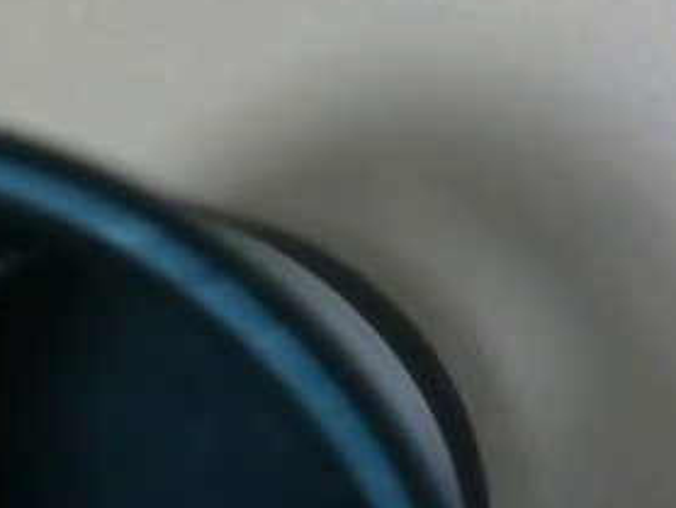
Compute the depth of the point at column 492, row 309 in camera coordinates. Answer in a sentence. From the lens, the point at column 492, row 309 is about 18.0 centimeters away.
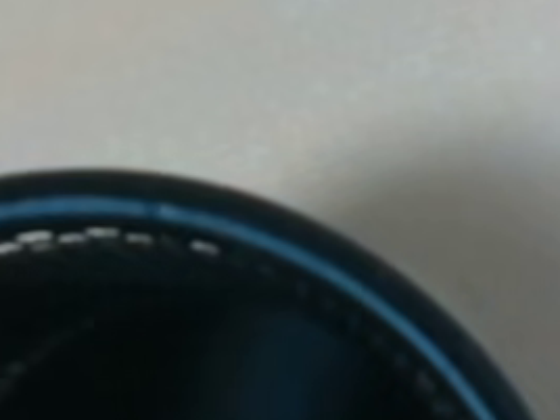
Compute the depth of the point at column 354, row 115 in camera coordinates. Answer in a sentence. From the lens, the point at column 354, row 115 is about 19.4 centimeters away.
